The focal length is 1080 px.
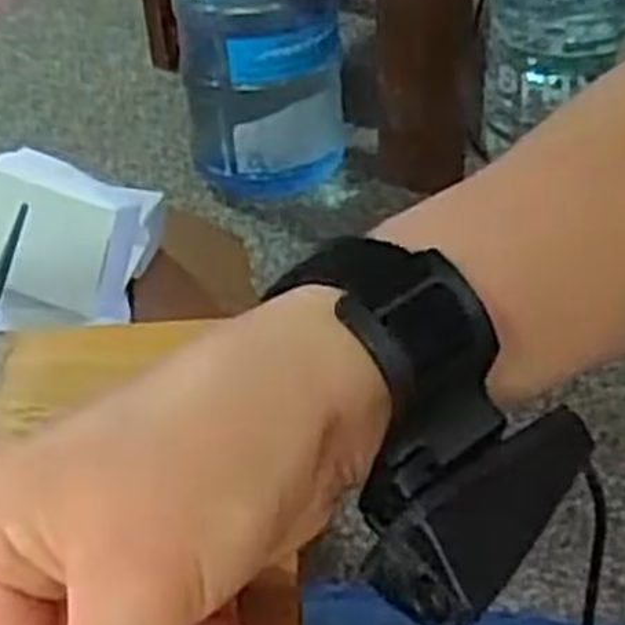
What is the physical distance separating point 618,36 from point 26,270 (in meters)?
1.048

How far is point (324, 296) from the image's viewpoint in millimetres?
267

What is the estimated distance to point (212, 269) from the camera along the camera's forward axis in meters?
1.155

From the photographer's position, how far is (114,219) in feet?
2.889

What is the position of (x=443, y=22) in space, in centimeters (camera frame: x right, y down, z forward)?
(20.2, -44.7, 167.7)

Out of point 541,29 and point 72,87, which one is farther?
point 72,87

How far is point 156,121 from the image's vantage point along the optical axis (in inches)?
80.49

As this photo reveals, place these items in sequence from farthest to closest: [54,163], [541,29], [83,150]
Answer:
[83,150] → [541,29] → [54,163]

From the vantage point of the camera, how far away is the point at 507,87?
171.3cm

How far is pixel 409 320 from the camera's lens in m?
0.262

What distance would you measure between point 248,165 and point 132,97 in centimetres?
49.9

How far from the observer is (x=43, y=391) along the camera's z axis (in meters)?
0.370

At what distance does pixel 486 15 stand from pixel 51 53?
1.101 metres

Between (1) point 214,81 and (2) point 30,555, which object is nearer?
(2) point 30,555

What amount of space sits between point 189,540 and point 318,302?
0.218ft

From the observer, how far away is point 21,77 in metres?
2.298

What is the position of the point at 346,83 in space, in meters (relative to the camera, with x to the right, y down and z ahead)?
(0.052, -0.360, 1.697)

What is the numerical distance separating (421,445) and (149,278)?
0.845 meters

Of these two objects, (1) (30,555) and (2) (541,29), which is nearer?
(1) (30,555)

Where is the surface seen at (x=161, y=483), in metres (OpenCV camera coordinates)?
(-0.034, 0.038, 0.241)

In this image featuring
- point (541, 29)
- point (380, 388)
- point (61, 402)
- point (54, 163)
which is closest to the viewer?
point (380, 388)

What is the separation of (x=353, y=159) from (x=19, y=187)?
3.263ft

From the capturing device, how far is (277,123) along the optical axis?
1704 mm
